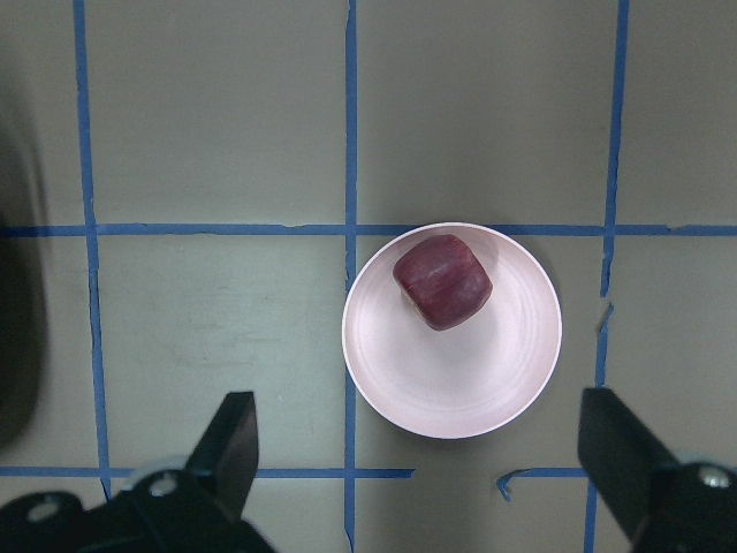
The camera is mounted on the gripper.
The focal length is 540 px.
How wide should I open the fingers to get around the plate?
7.7 inches.
Depth of the plate from the viewer?
20.1 inches.
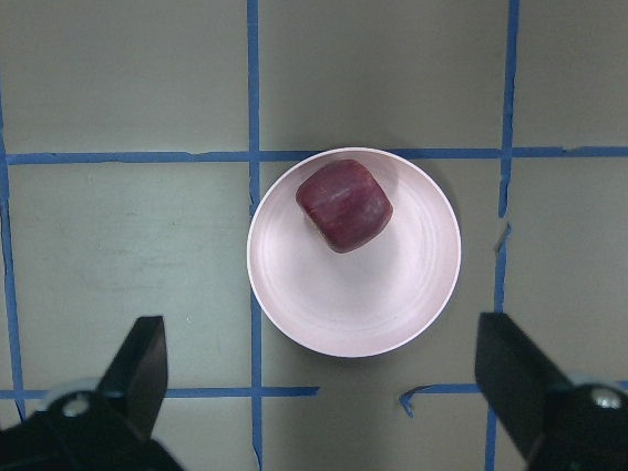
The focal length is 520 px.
Depth of the plate from the viewer?
19.9 inches.
